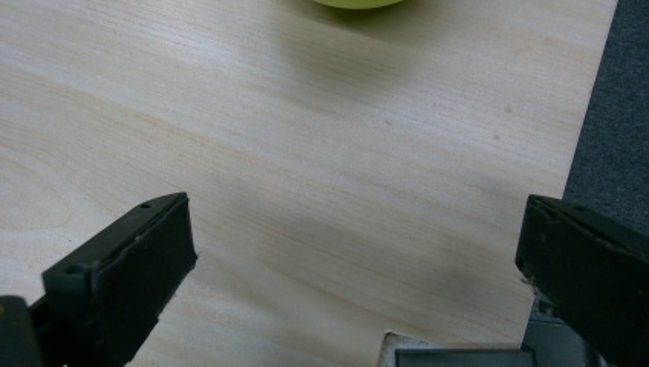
Looking at the surface at 46,31 and the surface at 554,196, what sits nearer the lens is the surface at 554,196.
The straight-line distance between the surface at 74,227 and the surface at 553,176 is 0.18 m.
The distance between the lens and the surface at 553,176 is 0.12 m.
Straight-line distance, the surface at 45,172 to the surface at 236,57: 0.09 m.
The surface at 101,182 appears at a camera distance of 0.13 m.
The z-distance from the camera to the surface at 74,227 is 0.12 m.
